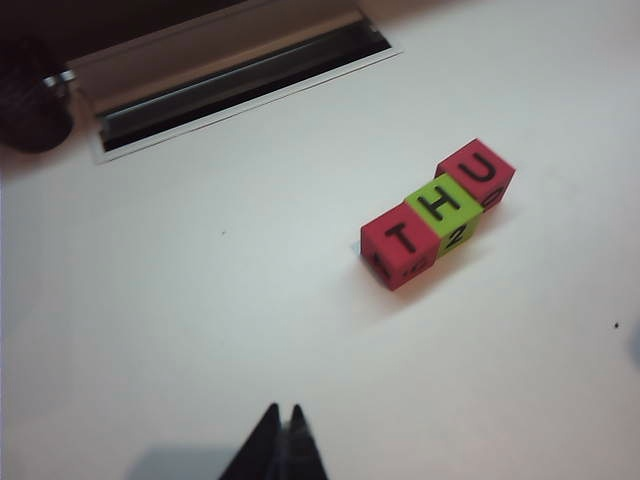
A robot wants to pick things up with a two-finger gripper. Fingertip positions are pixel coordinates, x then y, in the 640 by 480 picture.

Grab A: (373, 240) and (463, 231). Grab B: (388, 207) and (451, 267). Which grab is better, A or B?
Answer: B

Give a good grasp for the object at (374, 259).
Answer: [[404, 194], [462, 259]]

